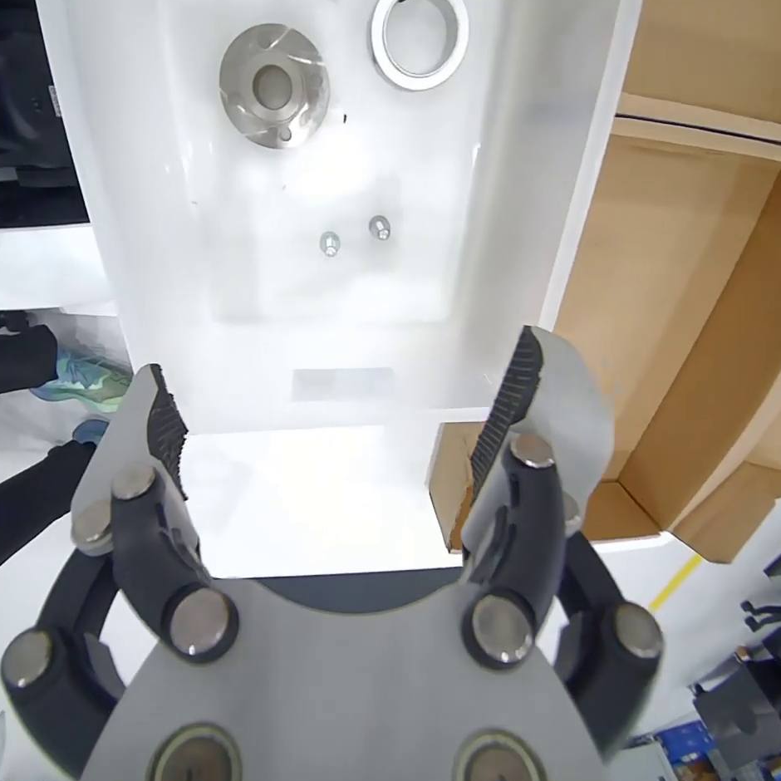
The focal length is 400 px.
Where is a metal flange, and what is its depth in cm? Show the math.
Position in the image: (272, 84)
Edge pixels: (219, 85), (329, 85)
Size in the image = 329 − 219 = 110 px
Physical size ≈ 5.5 cm
Distance from the camera = focal length × physical size / size in the image = 400 × 5.5 / 110 = 20.0 cm
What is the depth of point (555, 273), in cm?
17.6
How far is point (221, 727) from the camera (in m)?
0.048
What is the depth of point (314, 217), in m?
0.246
